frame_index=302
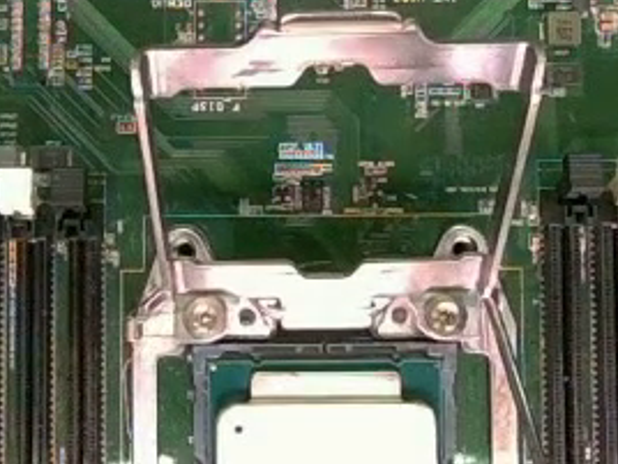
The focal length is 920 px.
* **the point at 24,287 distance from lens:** 7.1 inches
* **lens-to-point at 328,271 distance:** 7.3 inches
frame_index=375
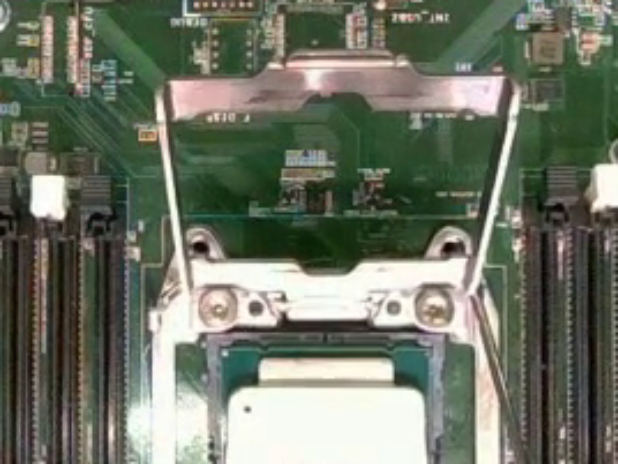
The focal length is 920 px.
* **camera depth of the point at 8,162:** 7.9 inches
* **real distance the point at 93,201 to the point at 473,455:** 3.9 inches
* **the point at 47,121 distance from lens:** 7.9 inches
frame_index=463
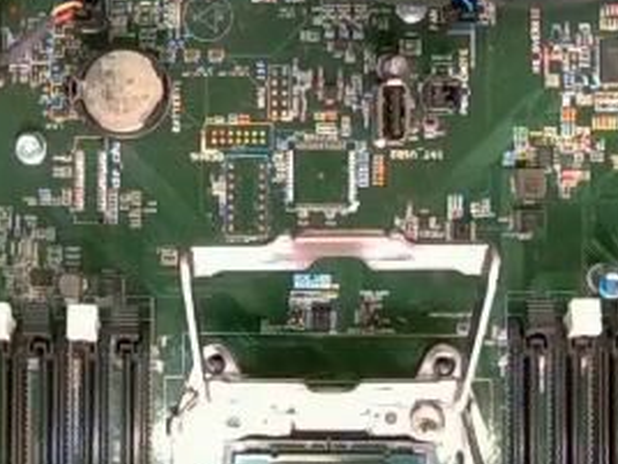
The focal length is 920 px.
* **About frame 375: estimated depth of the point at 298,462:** 7.8 inches
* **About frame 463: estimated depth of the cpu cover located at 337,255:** 8.9 inches
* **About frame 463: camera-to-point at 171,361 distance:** 9.0 inches
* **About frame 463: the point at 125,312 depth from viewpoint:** 8.2 inches
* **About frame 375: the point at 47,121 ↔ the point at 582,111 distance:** 4.7 inches
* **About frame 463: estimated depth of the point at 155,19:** 8.7 inches
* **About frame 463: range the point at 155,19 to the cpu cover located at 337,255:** 2.9 inches
